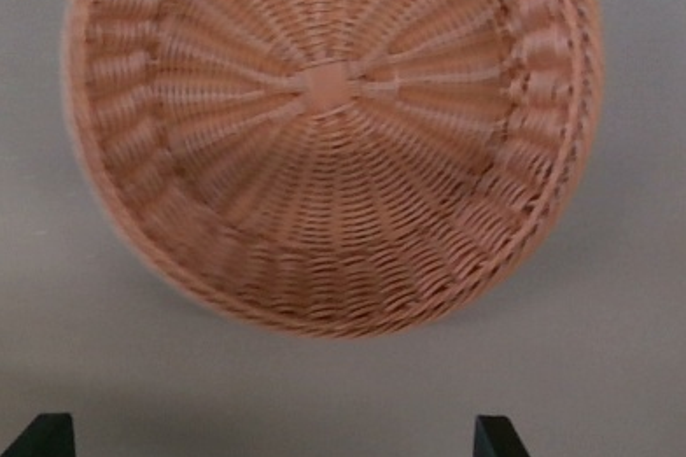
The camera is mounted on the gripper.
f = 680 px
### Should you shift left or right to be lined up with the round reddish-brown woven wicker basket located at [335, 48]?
right

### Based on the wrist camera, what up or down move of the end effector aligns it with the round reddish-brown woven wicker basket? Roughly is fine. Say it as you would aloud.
up: eleven centimetres

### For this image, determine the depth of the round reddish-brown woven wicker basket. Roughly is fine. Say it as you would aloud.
forty-one centimetres

